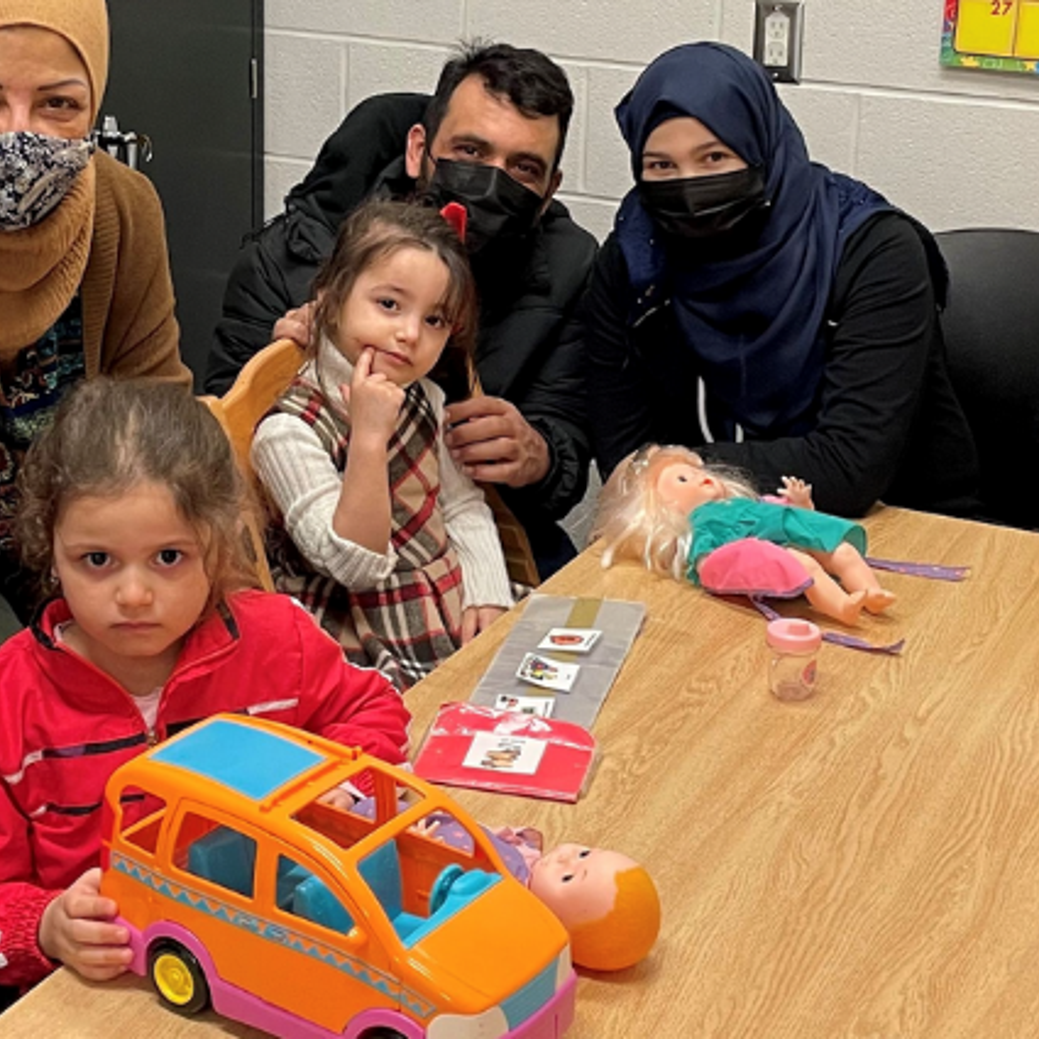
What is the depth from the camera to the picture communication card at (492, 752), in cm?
183.7
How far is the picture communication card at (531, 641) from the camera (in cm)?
206.6
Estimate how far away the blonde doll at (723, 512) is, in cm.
227.9
